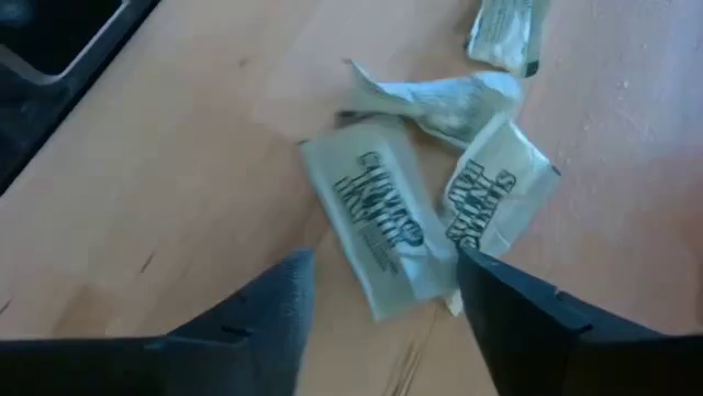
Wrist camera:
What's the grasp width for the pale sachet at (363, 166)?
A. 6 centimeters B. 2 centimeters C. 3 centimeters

C. 3 centimeters

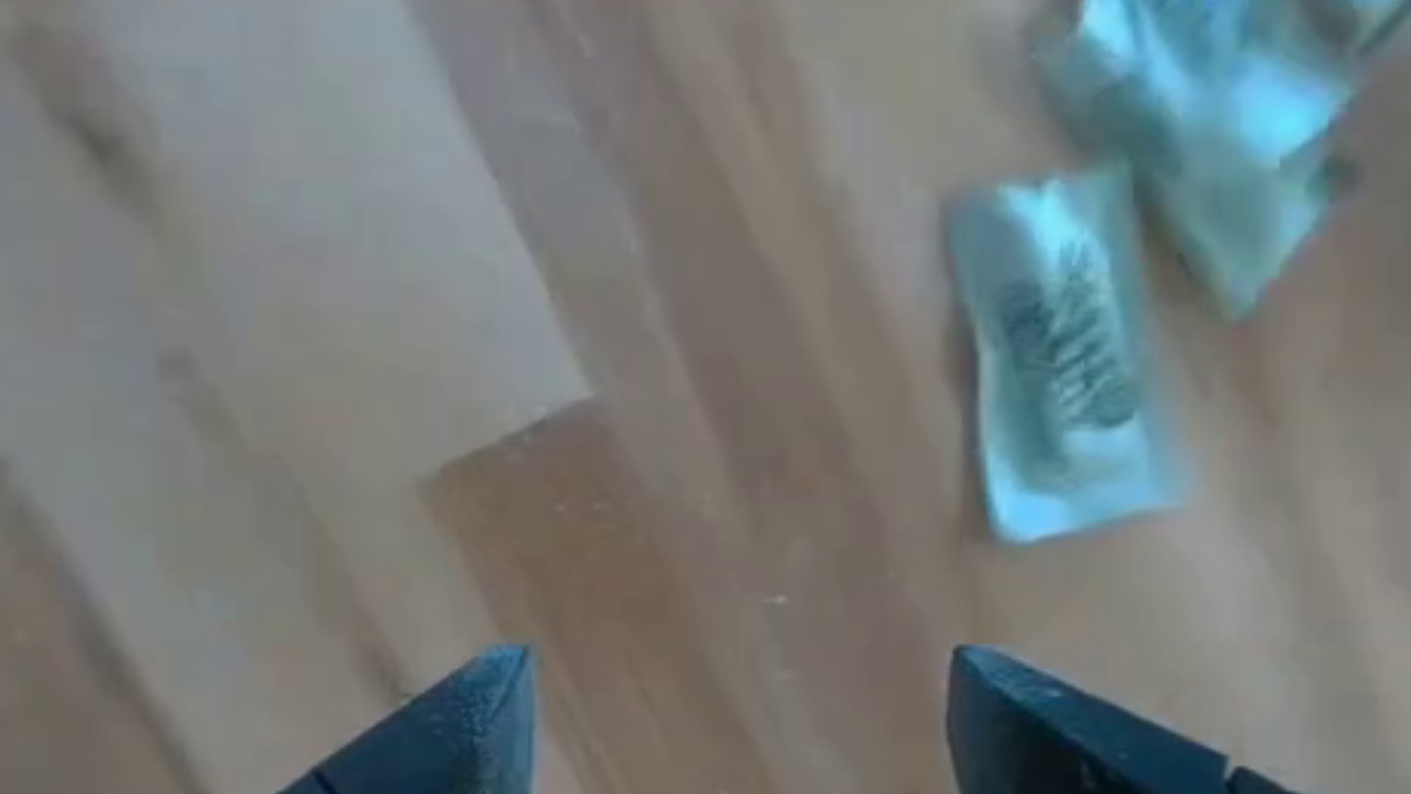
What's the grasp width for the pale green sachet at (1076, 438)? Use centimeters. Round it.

3 centimeters.

